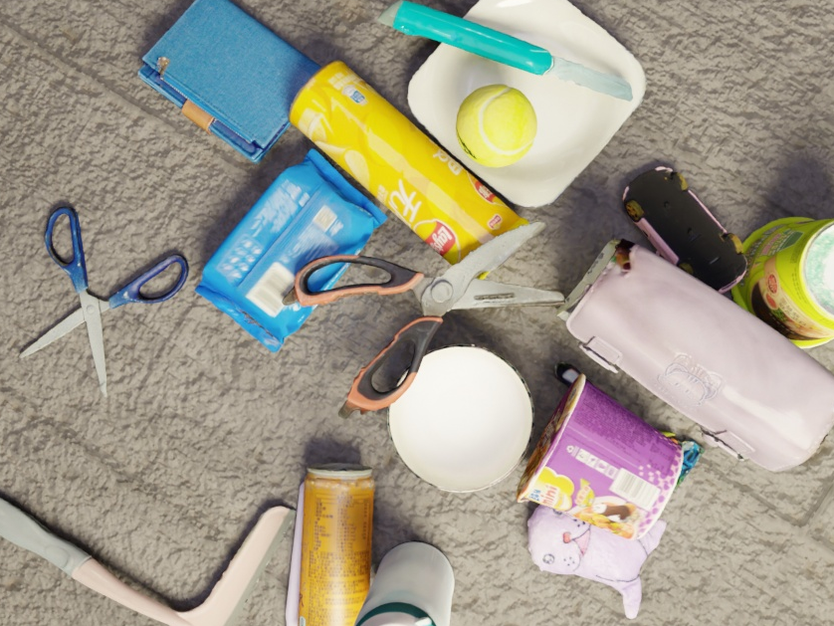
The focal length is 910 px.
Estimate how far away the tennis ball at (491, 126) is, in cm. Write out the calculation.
Edge pixels: (496, 84), (496, 168)
Real size parallel to the image plane ≈ 6.7 cm
Size in the image = 168 - 84 = 84 px
Distance = focal length * real size / size in the image = 910 * 6.7 / 84 = 72.6 cm
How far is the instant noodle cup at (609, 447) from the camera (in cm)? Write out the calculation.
Edge pixels: (543, 430), (671, 494)
Real size parallel to the image plane ≈ 11.3 cm
Size in the image = sqrt((671 - 543)^2 + (494 - 430)^2) = 143 px
Distance = focal length * real size / size in the image = 910 * 11.3 / 143 = 71.9 cm
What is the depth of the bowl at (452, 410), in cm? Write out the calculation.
Edge pixels: (460, 345), (460, 493)
Real size parallel to the image plane ≈ 12.1 cm
Size in the image = 493 - 345 = 148 px
Distance = focal length * real size / size in the image = 910 * 12.1 / 148 = 74.4 cm
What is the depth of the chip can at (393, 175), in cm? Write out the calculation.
Edge pixels: (305, 82), (488, 241)
Real size parallel to the image plane ≈ 20.2 cm
Size in the image = sqrt((488 - 305)^2 + (241 - 82)^2) = 242 px
Distance = focal length * real size / size in the image = 910 * 20.2 / 242 = 76.0 cm
